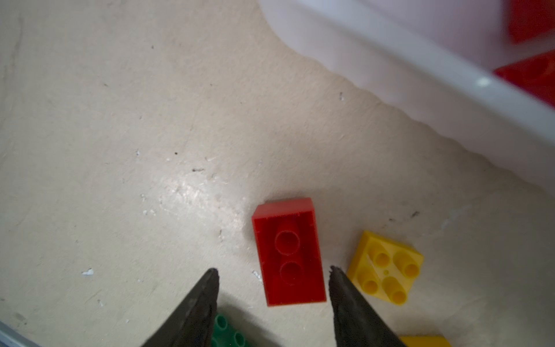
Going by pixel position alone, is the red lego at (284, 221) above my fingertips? yes
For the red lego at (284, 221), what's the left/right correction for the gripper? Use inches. 0.3 to the right
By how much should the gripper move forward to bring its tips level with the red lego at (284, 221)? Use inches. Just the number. 0.8
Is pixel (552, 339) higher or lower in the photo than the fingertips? lower
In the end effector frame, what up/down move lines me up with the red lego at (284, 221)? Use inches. 0.7 up
